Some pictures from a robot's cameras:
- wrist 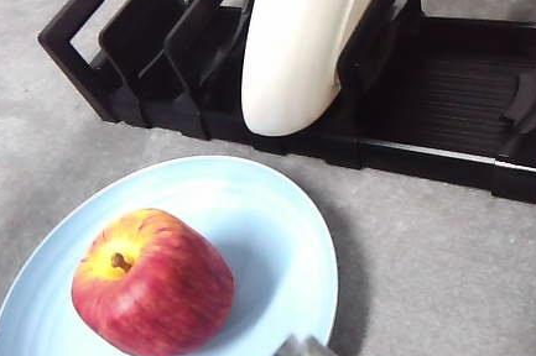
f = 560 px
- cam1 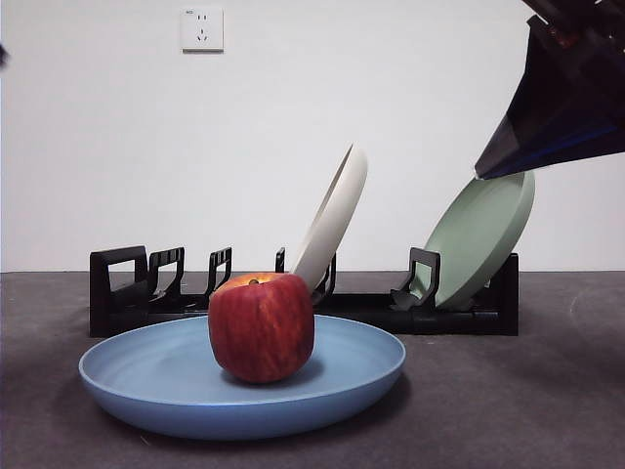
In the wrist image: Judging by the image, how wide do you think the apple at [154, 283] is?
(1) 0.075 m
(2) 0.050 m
1
